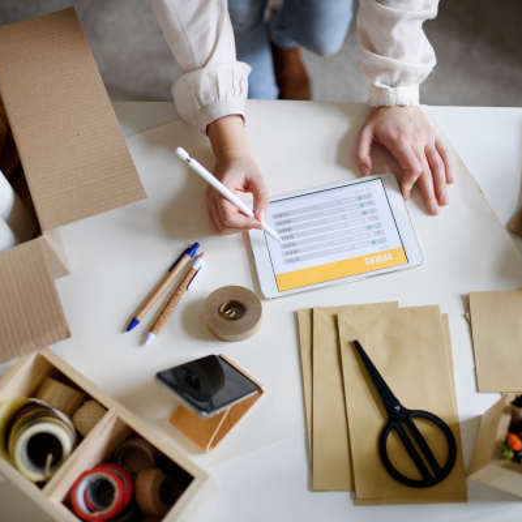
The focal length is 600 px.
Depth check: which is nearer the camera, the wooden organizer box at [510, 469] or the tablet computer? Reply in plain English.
Comparing the wooden organizer box at [510, 469] with the tablet computer, the nearer to the camera is the wooden organizer box.

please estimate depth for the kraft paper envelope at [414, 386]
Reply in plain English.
From the viewpoint of this photo, the kraft paper envelope at [414, 386] is 0.701 m away.

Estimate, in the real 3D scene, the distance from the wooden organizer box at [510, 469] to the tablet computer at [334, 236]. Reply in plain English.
Taking depth into account, the wooden organizer box at [510, 469] and the tablet computer at [334, 236] are 0.341 m apart.

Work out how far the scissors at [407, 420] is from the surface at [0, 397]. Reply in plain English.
Straight-line distance, the scissors at [407, 420] to the surface at [0, 397]: 0.442 m.

